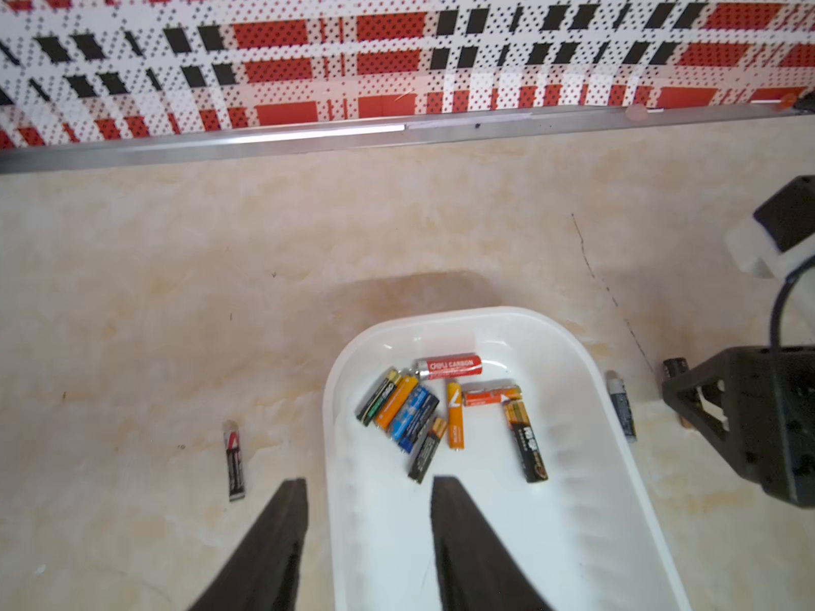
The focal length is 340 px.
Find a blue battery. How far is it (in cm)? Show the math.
Location: (411, 408)
Edge pixels: (391, 437), (424, 388)
Apparent size = sqrt((424 - 391)^2 + (437 - 388)^2) = 59 px
Physical size: about 4.1 cm
Depth = focal length * physical size / apparent size = 340 * 4.1 / 59 = 23.6 cm
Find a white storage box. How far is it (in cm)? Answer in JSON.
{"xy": [577, 529], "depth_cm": 22.5}
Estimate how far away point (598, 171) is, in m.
0.361
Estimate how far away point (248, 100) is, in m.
0.386
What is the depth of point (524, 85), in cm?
41.3
